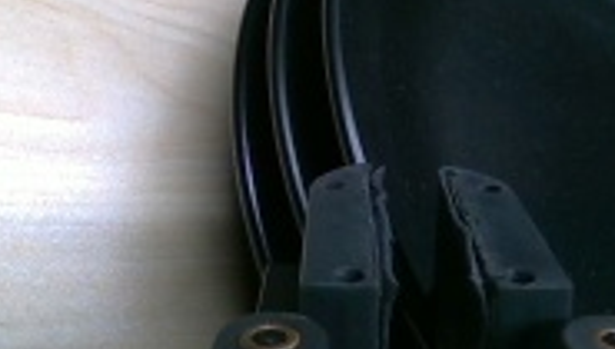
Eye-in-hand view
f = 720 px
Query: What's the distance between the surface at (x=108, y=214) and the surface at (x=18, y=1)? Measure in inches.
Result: 2.1 in.
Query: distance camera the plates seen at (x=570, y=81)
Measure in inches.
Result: 8.7 in.
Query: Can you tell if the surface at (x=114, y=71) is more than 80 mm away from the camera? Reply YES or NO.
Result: YES.
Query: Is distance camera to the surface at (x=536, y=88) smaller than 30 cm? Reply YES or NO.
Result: YES.
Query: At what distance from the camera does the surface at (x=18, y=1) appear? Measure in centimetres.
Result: 15.9 cm.
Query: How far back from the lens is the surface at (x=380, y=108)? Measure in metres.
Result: 0.168 m.
